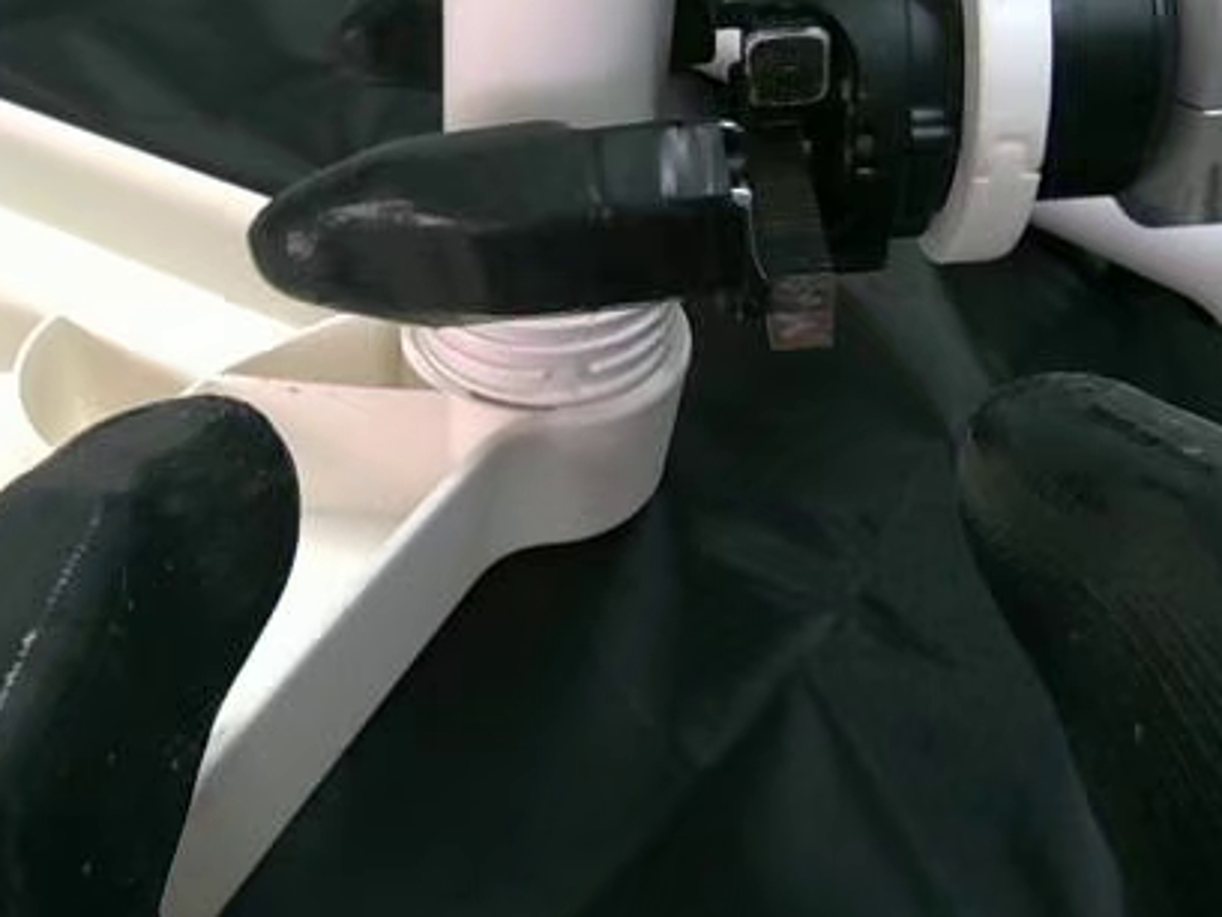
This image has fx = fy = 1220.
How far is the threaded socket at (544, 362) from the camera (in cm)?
21.0
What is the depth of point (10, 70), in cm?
34.4
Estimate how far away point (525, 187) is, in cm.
14.7
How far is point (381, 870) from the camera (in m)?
0.177
